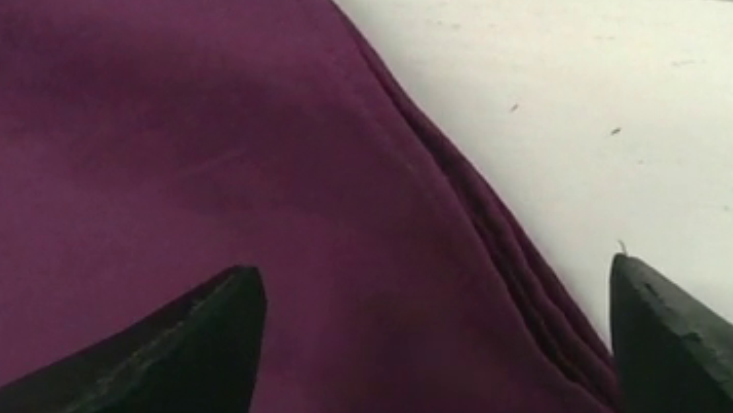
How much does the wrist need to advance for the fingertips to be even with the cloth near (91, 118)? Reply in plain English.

That'd be 5.2 cm.

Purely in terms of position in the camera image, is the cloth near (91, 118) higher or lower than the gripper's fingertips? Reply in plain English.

In the camera image, the cloth near (91, 118) appears higher than the gripper's fingertips.

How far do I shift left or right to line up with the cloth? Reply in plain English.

Should be 8.2 cm left.

